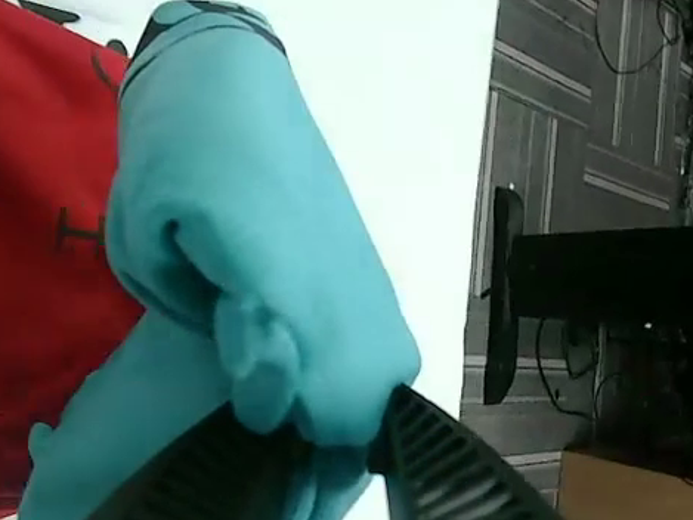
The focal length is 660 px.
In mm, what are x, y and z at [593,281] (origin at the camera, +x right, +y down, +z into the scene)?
(488, 42, 1300)

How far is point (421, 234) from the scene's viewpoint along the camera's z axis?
38.9 centimetres

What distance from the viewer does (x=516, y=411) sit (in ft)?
5.023

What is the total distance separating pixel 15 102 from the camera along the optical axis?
22.3cm

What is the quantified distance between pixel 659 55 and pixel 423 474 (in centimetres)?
205.8

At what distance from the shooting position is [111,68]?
0.812 feet

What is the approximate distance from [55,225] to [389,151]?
0.653ft

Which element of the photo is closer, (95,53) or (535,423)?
(95,53)

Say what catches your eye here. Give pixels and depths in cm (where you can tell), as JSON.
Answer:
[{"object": "dark desk", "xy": [670, 278], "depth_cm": 117.7}, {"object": "bunched light teal shirt", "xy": [243, 265]}]

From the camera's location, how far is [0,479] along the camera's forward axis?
0.213m

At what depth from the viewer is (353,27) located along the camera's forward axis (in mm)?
361

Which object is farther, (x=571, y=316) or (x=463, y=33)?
(x=571, y=316)

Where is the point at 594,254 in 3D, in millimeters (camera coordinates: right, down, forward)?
(488, -10, 1295)

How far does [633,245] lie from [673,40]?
991 mm

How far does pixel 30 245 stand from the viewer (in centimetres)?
21.7

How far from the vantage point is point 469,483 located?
9.9 centimetres

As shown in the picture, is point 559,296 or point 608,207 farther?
point 608,207

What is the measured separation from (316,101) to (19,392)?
20.2 centimetres
